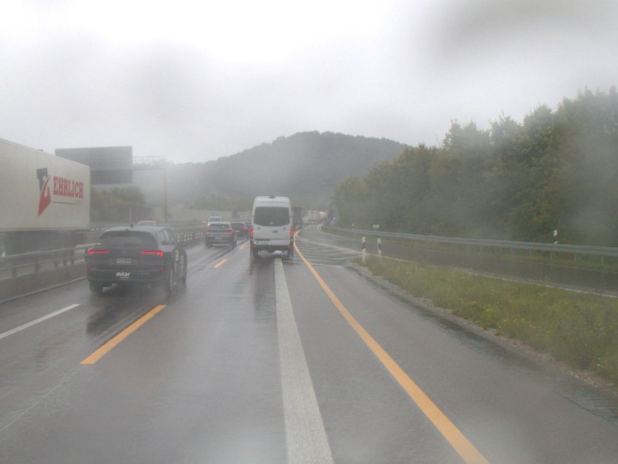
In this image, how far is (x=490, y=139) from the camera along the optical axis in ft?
163

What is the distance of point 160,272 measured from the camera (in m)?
15.1

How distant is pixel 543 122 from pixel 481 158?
461 cm

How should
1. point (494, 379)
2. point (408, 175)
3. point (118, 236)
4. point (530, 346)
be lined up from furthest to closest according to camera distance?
point (408, 175) > point (118, 236) > point (530, 346) > point (494, 379)

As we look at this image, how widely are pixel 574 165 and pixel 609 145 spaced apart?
9.89ft

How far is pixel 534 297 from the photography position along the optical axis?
15.4 m

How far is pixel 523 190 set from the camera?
143 ft

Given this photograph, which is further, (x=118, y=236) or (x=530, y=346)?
(x=118, y=236)

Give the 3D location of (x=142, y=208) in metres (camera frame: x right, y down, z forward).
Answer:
(-3.41, -0.46, 15.38)

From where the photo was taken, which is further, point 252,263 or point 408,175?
point 408,175

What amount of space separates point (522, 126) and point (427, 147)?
802 inches

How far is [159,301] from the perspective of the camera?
1520 centimetres

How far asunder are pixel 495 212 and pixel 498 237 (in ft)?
8.13

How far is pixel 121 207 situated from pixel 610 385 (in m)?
10.3

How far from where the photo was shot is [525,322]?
11467 mm

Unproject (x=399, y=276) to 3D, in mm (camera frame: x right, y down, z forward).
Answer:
(2496, 1173, 20987)

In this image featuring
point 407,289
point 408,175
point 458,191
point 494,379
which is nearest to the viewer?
point 494,379

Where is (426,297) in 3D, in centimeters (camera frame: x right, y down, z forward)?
(252, 134, 1645)

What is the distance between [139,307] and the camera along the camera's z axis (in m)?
15.0

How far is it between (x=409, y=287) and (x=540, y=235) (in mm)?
23865

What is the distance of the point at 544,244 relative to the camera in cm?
3415

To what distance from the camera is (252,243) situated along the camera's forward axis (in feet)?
109

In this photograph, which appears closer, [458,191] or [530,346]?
[530,346]
